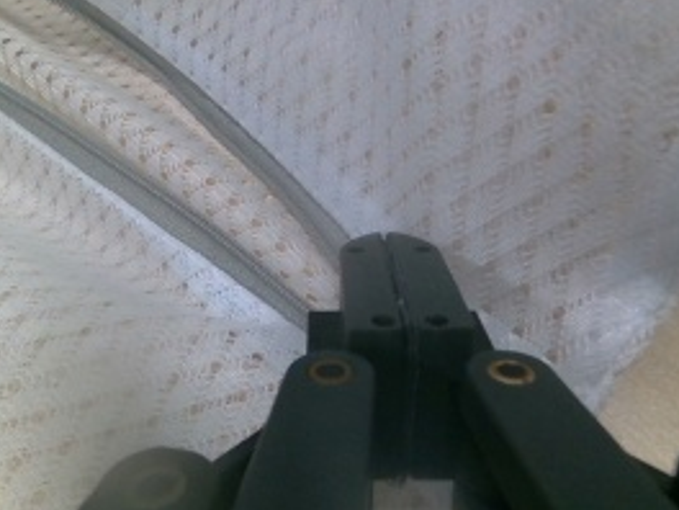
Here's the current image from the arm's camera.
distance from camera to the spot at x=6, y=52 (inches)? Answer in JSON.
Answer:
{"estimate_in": 7.1}
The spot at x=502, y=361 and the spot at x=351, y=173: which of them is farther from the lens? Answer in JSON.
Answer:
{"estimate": "spot at x=351, y=173"}
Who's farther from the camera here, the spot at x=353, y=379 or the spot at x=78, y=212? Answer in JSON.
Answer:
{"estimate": "spot at x=78, y=212"}
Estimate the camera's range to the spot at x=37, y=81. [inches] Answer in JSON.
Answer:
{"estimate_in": 6.8}
